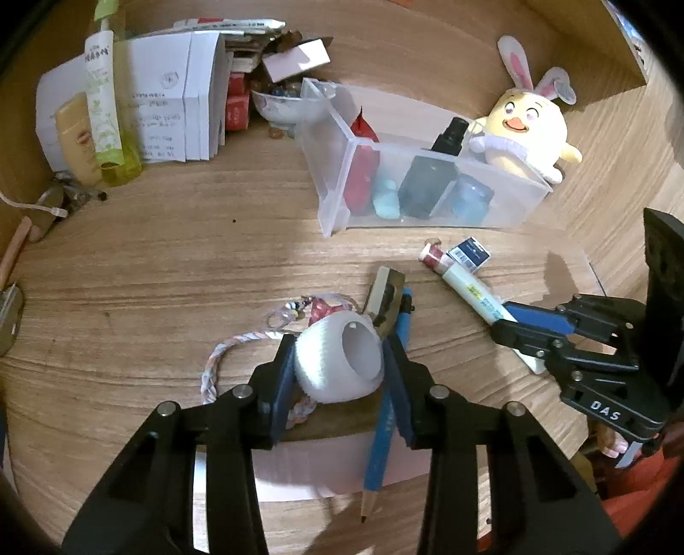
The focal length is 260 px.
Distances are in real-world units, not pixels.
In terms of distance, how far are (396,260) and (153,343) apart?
173 mm

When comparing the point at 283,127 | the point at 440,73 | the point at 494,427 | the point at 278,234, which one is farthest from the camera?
the point at 440,73

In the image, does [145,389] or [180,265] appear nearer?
[145,389]

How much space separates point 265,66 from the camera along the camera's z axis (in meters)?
0.217

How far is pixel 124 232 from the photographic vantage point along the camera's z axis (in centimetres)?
15.1

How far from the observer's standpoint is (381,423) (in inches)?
4.14

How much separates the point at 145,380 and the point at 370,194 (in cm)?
18.0

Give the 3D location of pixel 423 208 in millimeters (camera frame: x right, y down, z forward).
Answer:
(66, -55, 202)

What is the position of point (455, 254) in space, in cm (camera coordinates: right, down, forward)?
(9.4, -1.7, 20.3)

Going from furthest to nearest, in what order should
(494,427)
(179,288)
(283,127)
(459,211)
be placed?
1. (283,127)
2. (459,211)
3. (179,288)
4. (494,427)

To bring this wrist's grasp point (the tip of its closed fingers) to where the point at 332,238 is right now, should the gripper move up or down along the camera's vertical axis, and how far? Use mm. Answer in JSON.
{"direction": "up", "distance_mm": 62}

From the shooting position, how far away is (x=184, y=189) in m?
0.192

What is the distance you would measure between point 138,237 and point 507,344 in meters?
0.273

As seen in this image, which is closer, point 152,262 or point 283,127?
point 152,262

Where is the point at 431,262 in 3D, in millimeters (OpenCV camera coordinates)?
(65, -10, 185)

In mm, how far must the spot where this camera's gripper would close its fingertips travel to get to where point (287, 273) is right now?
60

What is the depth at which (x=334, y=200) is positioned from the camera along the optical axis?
6.66 inches

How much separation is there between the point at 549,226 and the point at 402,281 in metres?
0.356

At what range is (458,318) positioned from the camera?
173 millimetres

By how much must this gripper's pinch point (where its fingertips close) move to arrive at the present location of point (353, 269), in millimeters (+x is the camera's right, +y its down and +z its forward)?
(8, -39, 48)

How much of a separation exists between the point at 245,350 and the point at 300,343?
4.4 centimetres

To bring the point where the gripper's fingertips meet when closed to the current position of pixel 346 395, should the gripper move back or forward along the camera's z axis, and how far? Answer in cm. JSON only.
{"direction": "back", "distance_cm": 3.3}

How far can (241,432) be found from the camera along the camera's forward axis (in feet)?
0.199

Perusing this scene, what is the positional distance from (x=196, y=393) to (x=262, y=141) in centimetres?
26.4

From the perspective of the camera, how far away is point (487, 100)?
35.8 centimetres

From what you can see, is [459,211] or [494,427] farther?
[459,211]

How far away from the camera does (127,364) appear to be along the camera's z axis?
103 mm
